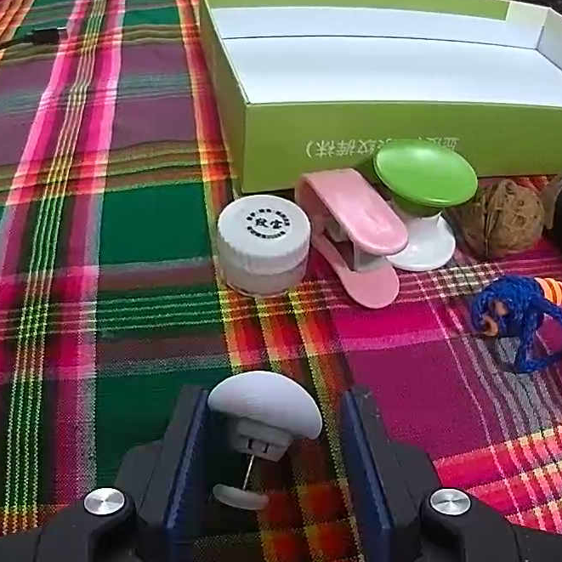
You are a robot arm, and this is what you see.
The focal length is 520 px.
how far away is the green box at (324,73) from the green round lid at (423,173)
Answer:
12.3 cm
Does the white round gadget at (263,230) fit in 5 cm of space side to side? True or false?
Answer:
True
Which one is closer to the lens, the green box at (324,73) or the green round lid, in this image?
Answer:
The green round lid
